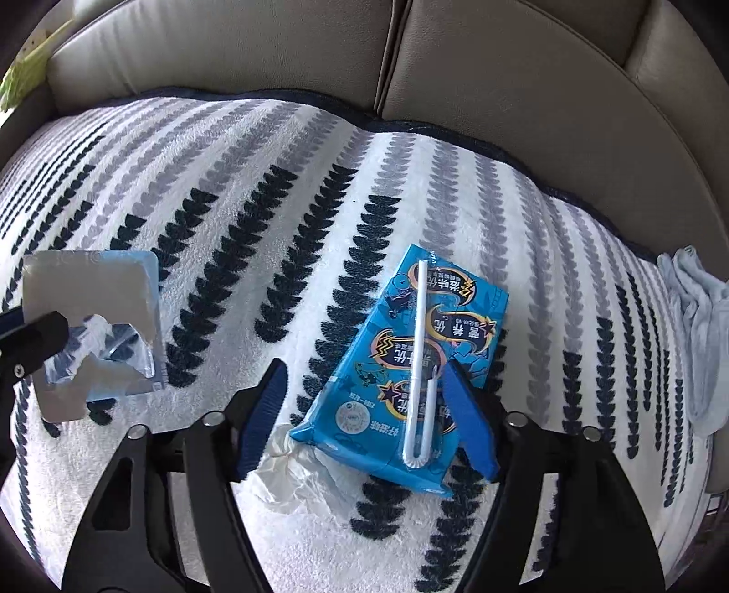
Need to know how much deeper the tissue at (296,470) is than the surface at (231,446). (Unit: cm) Answer: ~3.7 cm
Checking: how far is the surface at (469,105) from my camera right now (cm)? Answer: ~25.6 cm
What distance is the surface at (352,160) from the camera at (cm)? Answer: ~25.3 cm
Distance from camera to the carton at (404,364): does it exceed 26 cm? Answer: no
Range to the surface at (523,473) (cm)? Answer: ~5.1 cm
